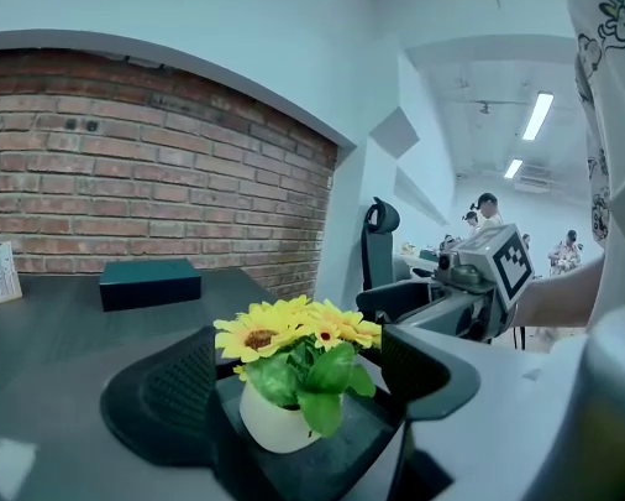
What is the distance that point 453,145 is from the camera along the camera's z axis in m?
3.005

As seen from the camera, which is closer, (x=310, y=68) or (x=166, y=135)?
(x=166, y=135)

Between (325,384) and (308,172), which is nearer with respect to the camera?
(325,384)

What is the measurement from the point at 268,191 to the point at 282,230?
192mm

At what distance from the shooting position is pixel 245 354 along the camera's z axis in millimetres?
127

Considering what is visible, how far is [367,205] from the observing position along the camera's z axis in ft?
3.119

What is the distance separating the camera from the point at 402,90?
27.74 inches

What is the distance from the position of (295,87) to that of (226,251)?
67.3cm

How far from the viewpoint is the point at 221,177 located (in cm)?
58.3

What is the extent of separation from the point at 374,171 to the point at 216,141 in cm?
78.3

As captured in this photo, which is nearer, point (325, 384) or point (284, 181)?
point (325, 384)

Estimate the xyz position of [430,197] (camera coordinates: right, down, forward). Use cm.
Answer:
(154.4, -67.6, 217.3)

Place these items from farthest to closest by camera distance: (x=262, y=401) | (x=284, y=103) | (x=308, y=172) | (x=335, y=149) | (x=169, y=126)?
(x=335, y=149)
(x=308, y=172)
(x=284, y=103)
(x=169, y=126)
(x=262, y=401)

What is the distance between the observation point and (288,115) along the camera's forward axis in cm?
69.7

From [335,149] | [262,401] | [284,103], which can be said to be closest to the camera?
[262,401]

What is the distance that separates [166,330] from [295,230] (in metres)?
0.687

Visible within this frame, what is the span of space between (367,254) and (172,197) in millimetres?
730

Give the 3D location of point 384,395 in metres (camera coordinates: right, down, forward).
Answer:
(0.109, 0.215, 0.232)

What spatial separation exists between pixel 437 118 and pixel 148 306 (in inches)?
138.83

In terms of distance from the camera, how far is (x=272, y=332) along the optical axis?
0.166 metres

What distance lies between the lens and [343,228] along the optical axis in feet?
3.156

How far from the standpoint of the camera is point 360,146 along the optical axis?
86.8 centimetres

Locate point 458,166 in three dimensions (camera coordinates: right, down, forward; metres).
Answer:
(3.724, -2.065, 3.805)
